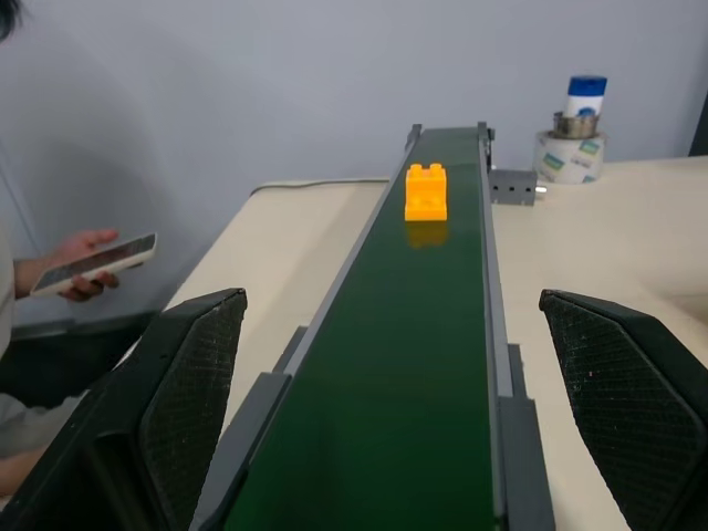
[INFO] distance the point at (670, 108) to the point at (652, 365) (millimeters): 1139
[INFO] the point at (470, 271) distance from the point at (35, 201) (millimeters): 980
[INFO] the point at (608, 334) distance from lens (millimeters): 78
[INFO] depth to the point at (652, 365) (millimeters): 67
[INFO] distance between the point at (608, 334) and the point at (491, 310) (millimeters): 133
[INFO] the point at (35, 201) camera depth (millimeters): 894
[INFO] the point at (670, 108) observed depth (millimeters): 936
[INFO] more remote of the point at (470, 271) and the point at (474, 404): point at (470, 271)
